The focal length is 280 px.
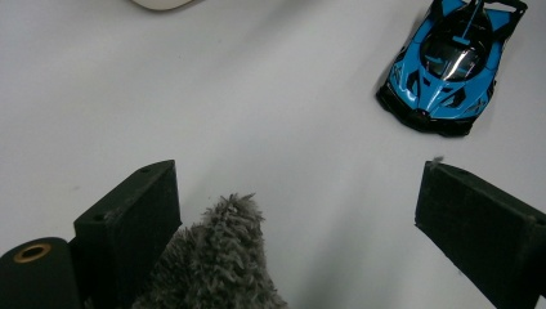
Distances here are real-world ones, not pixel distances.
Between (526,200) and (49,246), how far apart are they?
0.229 metres

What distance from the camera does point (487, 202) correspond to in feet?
0.214

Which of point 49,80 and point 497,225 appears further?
point 49,80

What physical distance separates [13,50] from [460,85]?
0.358 meters

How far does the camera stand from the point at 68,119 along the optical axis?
0.200 metres

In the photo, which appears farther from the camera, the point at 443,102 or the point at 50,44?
the point at 50,44

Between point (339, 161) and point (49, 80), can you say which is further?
point (49, 80)

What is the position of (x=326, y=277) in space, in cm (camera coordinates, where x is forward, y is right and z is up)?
(14.5, 2.8, -6.4)

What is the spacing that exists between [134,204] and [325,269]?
0.110 metres

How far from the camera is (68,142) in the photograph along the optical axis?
0.621 feet

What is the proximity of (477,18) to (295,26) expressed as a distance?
143mm

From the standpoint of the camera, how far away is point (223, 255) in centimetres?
8.9

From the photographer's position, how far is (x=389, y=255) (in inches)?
5.93

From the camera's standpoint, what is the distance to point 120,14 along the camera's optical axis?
27.1cm

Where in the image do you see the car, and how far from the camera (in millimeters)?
(452,67), 193 millimeters

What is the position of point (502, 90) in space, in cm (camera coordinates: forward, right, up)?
(21.9, 18.1, 5.0)

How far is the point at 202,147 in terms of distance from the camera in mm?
188

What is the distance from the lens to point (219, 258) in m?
0.089
